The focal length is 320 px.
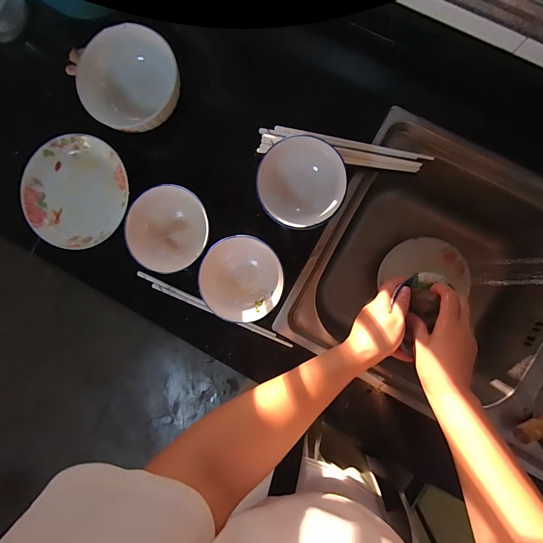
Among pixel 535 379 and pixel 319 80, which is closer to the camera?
pixel 535 379

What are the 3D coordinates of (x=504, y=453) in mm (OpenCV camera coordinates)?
(237, 185, 330)

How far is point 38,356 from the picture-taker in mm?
1294

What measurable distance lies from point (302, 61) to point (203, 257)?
17.27 inches

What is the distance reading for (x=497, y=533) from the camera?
298 mm

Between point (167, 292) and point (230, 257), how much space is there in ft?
0.410

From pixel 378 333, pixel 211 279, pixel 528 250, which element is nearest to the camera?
pixel 378 333

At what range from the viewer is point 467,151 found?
518 millimetres

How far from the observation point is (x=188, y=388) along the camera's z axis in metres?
1.329

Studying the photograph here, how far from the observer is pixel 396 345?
1.303ft

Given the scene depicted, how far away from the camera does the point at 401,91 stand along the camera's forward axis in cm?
61.5

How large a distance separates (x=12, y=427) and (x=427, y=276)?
1508mm

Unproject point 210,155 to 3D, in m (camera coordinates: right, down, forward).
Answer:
(-0.120, -0.227, 0.636)

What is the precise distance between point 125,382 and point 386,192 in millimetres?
1258

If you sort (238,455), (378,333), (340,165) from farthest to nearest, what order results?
(340,165) > (378,333) > (238,455)

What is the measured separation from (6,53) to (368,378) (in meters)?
0.822

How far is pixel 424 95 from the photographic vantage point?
1.984 ft

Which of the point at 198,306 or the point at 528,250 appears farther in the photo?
the point at 528,250

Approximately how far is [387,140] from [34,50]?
643mm

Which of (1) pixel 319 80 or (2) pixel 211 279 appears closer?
(2) pixel 211 279

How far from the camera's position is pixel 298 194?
1.519 ft

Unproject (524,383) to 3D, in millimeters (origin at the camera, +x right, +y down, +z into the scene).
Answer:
(387, 171, 497)

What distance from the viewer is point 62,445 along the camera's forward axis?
1.260 m
